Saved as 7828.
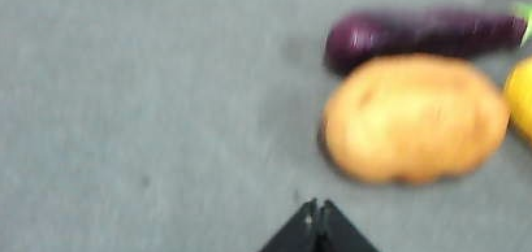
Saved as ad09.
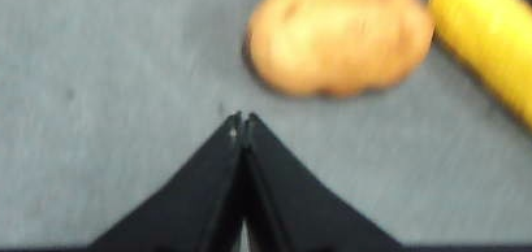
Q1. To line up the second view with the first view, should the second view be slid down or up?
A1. Down

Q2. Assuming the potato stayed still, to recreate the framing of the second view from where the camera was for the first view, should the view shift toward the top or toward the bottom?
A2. Toward the bottom

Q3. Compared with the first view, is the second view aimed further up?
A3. No

